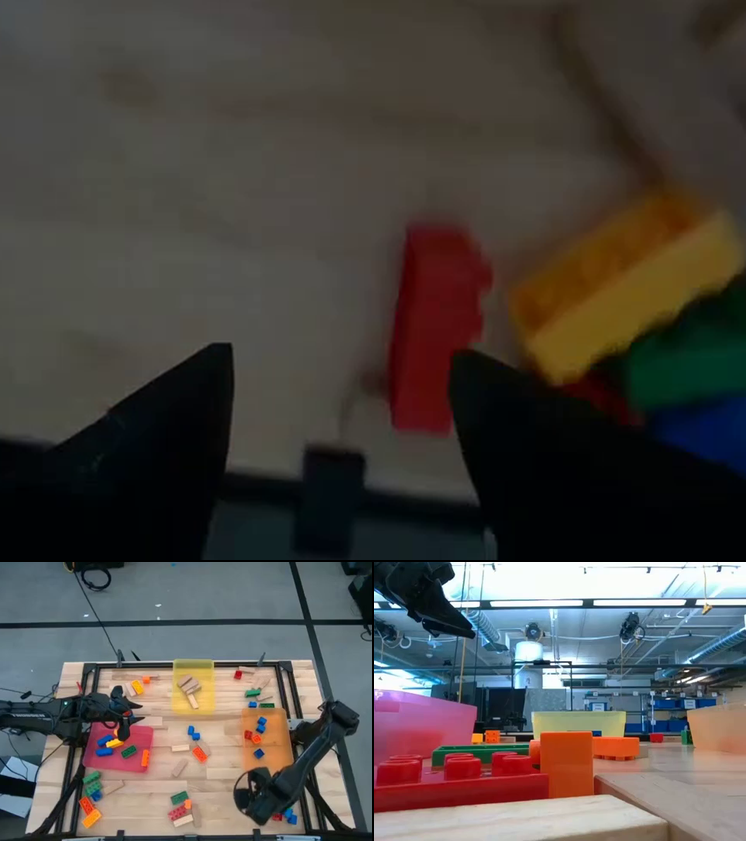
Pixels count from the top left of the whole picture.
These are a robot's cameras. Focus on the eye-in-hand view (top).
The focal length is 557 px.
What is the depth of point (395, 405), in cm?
18.5
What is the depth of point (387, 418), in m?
0.22
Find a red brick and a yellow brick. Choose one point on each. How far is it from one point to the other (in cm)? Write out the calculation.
Red brick: at (437, 345), depth ≈ 17.3 cm
Yellow brick: at (623, 285), depth ≈ 16.0 cm
Gap across the image ≈ 5.5 cm
Depth gap = 17.3 − 16.0 = 1.3 cm
Total distance = √(gap across the image² + depth gap²) = √(5.5² + 1.3²) = 5.7 cm
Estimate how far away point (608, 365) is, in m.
0.18
